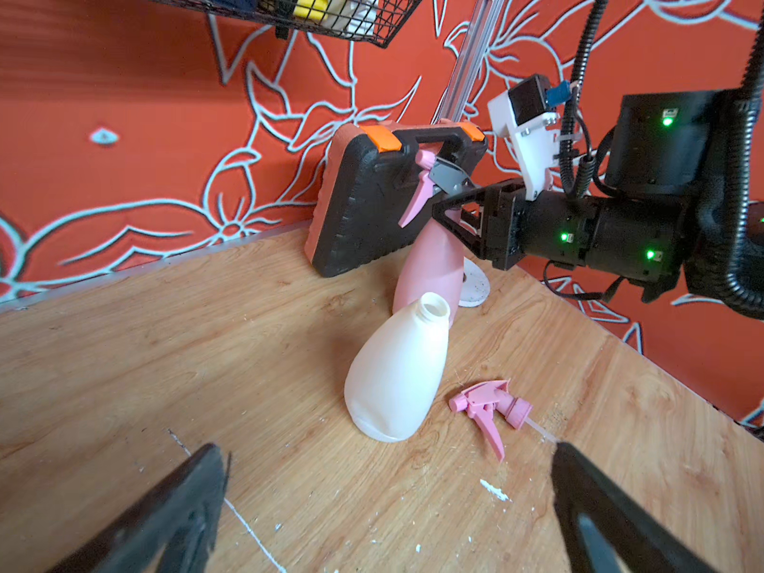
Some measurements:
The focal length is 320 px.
Quick one: in the image, is the white bottle at (399,363) down or up from the pink bottle at (434,267)?
1) down
2) up

1

Would the gripper be moving away from the pink bottle at (434,267) if it traveled left?
1) Yes
2) No

1

The pink bottle at (434,267) is where the white bottle at (399,363) needs to go. Does it have to move closer to the camera or farther from the camera?
1) farther
2) closer

1

